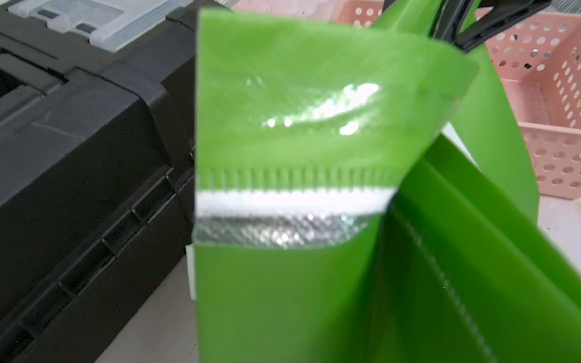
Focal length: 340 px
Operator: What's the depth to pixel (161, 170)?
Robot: ~24.1cm
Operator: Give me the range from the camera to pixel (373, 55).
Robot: ~6.5cm
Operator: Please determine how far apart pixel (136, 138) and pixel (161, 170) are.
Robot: ~3.1cm
